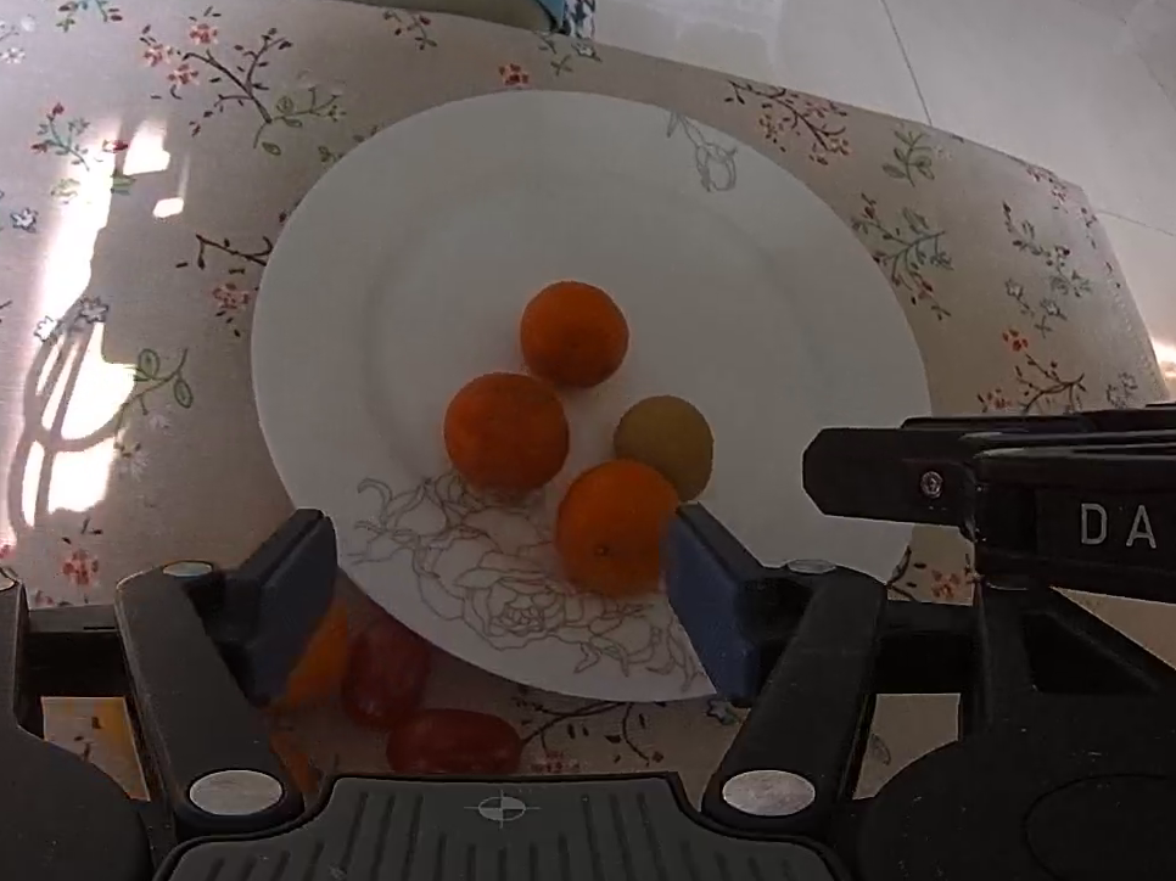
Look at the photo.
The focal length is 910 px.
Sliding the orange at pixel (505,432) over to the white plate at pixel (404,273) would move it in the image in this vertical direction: up.
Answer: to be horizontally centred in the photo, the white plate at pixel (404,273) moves right.
